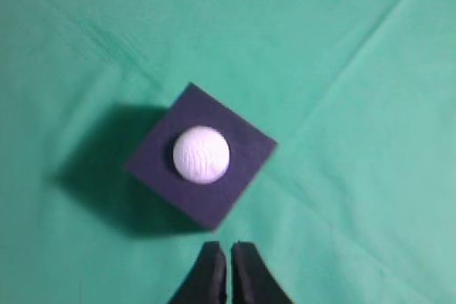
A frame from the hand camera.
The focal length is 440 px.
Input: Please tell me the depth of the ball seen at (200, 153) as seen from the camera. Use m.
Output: The camera is 0.307 meters from the ball seen at (200, 153).
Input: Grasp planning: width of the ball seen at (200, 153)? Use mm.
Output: I'd say 40 millimeters.
